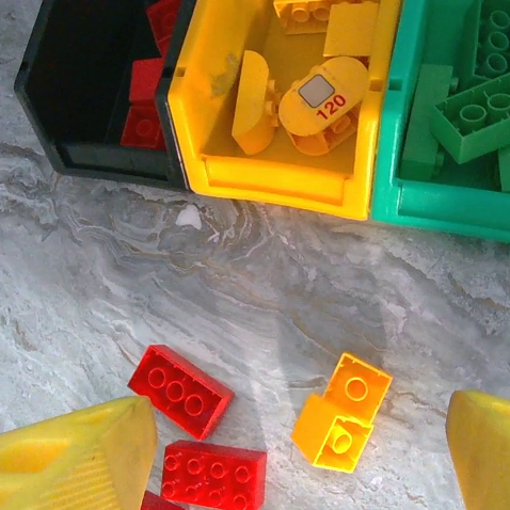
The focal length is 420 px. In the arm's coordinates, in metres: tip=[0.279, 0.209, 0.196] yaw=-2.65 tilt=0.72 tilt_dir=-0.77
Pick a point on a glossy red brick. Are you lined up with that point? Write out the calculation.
Glossy red brick: at (147, 69)
Where the gripper would land, going straight down: (371, 378)
Error right in the image ≈ -0.146 m
Error up in the image ≈ 0.218 m
Image right, in the arm's axes = (cos(yaw), sin(yaw)) = (cos(-2.65), sin(-2.65)) = (-0.882, -0.472)
Image up, in the arm's axes = (-sin(yaw), cos(yaw)) = (0.472, -0.882)
Move = error right × image right + error up × image up = -0.146 × (-0.882, -0.472) + 0.218 × (0.472, -0.882) = (0.232, -0.123) m
Target = tip + move = (0.279, 0.209) + (0.232, -0.123) = (0.511, 0.086) m
Distance to move = √(0.232² + (-0.123)²) = 0.263 m
Lined up (within 0.02 m)? 0.263 ≥ 0.02, so no
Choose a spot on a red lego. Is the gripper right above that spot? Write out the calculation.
Red lego: at (182, 392)
Where the gripper would land, going straight down: (371, 378)
Error right in the image ≈ -0.121 m
Error up in the image ≈ -0.009 m
Image right, in the arm's axes = (cos(yaw), sin(yaw)) = (cos(-2.65), sin(-2.65)) = (-0.882, -0.472)
Image up, in the arm's axes = (-sin(yaw), cos(yaw)) = (0.472, -0.882)
Move = error right × image right + error up × image up = -0.121 × (-0.882, -0.472) + (-0.009) × (0.472, -0.882) = (0.102, 0.065) m
Target = tip + move = (0.279, 0.209) + (0.102, 0.065) = (0.381, 0.274) m
Distance to move = √(0.102² + 0.065²) = 0.121 m
Lined up (within 0.02 m)? 0.121 ≥ 0.02, so no
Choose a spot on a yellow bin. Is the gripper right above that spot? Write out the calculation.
Yellow bin: at (330, 184)
Where the gripper would land, going straight down: (371, 378)
Error right in the image ≈ -0.015 m
Error up in the image ≈ 0.111 m
Image right, in the arm's axes = (cos(yaw), sin(yaw)) = (cos(-2.65), sin(-2.65)) = (-0.882, -0.472)
Image up, in the arm's axes = (-sin(yaw), cos(yaw)) = (0.472, -0.882)
Move = error right × image right + error up × image up = -0.015 × (-0.882, -0.472) + 0.111 × (0.472, -0.882) = (0.066, -0.091) m
Target = tip + move = (0.279, 0.209) + (0.066, -0.091) = (0.345, 0.118) m
Distance to move = √(0.066² + (-0.091)²) = 0.112 m
Lined up (within 0.02 m)? 0.112 ≥ 0.02, so no
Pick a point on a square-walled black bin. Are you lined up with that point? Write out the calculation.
Square-walled black bin: at (72, 85)
Where the gripper would land, going straight down: (371, 378)
Error right in the image ≈ -0.204 m
Error up in the image ≈ 0.210 m
Image right, in the arm's axes = (cos(yaw), sin(yaw)) = (cos(-2.65), sin(-2.65)) = (-0.882, -0.472)
Image up, in the arm's axes = (-sin(yaw), cos(yaw)) = (0.472, -0.882)
Move = error right × image right + error up × image up = -0.204 × (-0.882, -0.472) + 0.210 × (0.472, -0.882) = (0.279, -0.089) m
Target = tip + move = (0.279, 0.209) + (0.279, -0.089) = (0.558, 0.120) m
Distance to move = √(0.279² + (-0.089)²) = 0.293 m
Lined up (within 0.02 m)? 0.293 ≥ 0.02, so no
